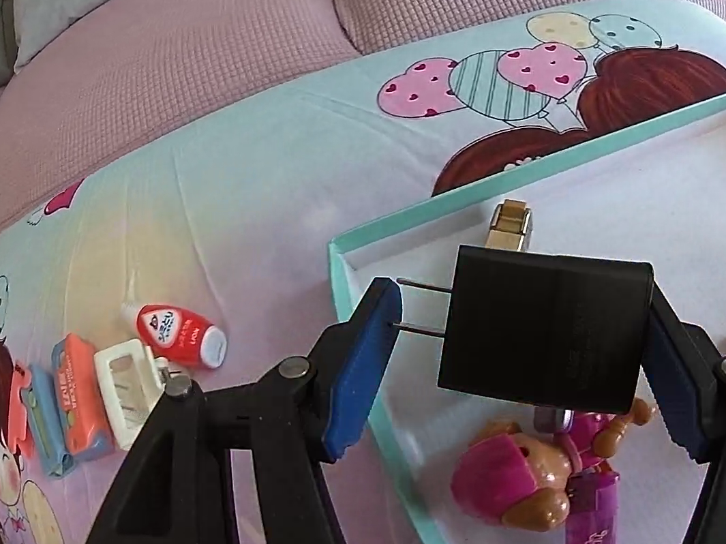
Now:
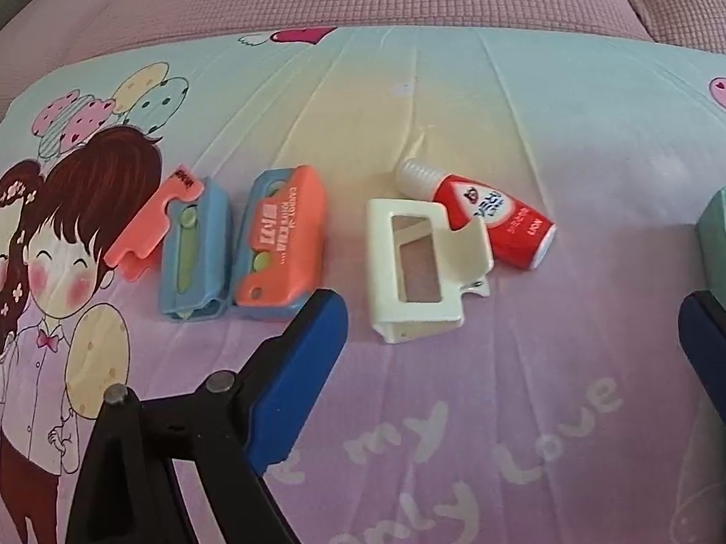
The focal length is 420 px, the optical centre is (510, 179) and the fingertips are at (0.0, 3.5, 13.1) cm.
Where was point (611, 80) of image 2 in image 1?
[271, 141]
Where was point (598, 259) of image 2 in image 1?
[258, 341]
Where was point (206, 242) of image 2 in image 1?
[45, 415]
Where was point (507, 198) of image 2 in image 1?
[177, 313]
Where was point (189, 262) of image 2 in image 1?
[44, 432]
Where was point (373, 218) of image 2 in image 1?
[99, 369]
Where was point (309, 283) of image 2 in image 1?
[99, 425]
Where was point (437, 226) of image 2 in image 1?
[137, 359]
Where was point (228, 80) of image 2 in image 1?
[27, 266]
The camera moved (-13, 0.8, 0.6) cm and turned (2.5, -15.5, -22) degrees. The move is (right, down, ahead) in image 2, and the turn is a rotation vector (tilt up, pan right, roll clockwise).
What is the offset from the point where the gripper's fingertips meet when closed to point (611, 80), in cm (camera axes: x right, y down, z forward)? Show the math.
In image 1: (271, 141)
Lens distortion: too large to triangulate
Depth ≈ 26.0 cm
Right of the camera ≈ 6.5 cm
Down from the camera ≈ -6.3 cm
From the fingertips = (right, down, depth) - fingertips = (6.5, -6.3, 26.0) - (0.0, 3.5, 13.1) = (6.5, -9.8, 12.9) cm
Between the fingers? no
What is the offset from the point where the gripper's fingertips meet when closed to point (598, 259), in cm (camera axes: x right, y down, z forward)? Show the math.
In image 1: (258, 341)
Lens distortion: too large to triangulate
Depth ≈ 18.1 cm
Right of the camera ≈ 3.9 cm
Down from the camera ≈ 3.6 cm
From the fingertips = (right, down, depth) - fingertips = (3.9, 3.6, 18.1) - (0.0, 3.5, 13.1) = (3.9, 0.1, 5.0) cm
Between the fingers? no
